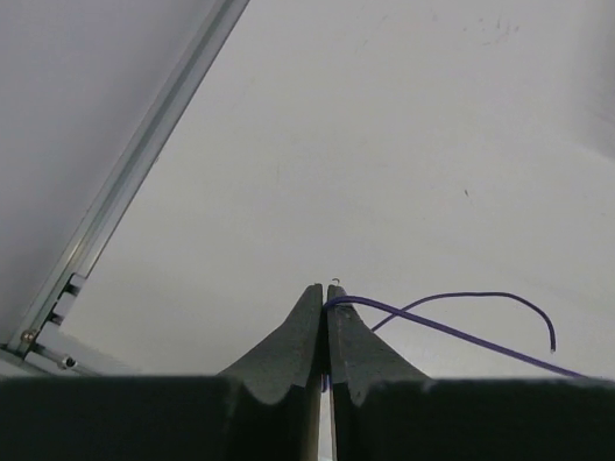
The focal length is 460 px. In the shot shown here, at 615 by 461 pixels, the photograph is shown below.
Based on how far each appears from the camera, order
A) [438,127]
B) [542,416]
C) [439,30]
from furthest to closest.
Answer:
[439,30], [438,127], [542,416]

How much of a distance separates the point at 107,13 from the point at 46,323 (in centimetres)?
28.1

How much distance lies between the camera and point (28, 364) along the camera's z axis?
0.409 meters

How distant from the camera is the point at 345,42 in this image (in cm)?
48.3

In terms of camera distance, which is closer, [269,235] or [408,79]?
[269,235]

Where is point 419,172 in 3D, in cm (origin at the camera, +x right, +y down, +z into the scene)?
(10.9, -5.6, 43.8)

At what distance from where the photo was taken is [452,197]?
1.411 feet

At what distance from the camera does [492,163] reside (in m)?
0.438

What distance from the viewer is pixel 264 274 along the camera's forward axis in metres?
0.417

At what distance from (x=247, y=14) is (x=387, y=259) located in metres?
0.303

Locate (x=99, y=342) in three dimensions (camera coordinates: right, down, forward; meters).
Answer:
(-0.183, 0.099, 0.406)

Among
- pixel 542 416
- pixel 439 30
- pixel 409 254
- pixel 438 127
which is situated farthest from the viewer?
pixel 439 30

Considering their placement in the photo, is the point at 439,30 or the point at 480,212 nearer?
the point at 480,212

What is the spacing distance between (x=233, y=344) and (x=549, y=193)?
32.7 cm

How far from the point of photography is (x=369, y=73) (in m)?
0.471

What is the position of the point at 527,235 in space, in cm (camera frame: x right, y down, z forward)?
(20.6, 0.5, 41.7)

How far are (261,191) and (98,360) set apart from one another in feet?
0.682

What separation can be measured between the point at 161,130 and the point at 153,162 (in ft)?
0.115

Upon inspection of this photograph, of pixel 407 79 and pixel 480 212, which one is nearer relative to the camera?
pixel 480 212

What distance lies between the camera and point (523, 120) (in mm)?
450

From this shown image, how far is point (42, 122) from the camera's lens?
395 millimetres

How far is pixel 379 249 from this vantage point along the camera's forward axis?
418mm

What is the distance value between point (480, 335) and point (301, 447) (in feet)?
1.174
